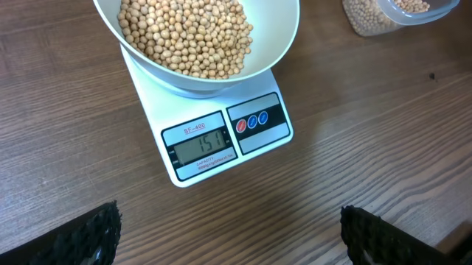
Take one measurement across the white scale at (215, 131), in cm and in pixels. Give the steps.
True size ~ 14.8 cm
Edges: (148, 119), (270, 73)
Size in the image = sqrt((270 - 148)**2 + (119 - 73)**2) = 130 px
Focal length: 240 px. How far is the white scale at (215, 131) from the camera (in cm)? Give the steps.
Depth = focal length * true size / size in the image = 240 * 14.8 / 130 = 27.3 cm
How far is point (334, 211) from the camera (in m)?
0.305
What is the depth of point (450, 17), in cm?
46.2
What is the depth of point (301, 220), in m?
0.289
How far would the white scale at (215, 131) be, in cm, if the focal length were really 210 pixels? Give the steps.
Depth = focal length * true size / size in the image = 210 * 14.8 / 130 = 23.9 cm
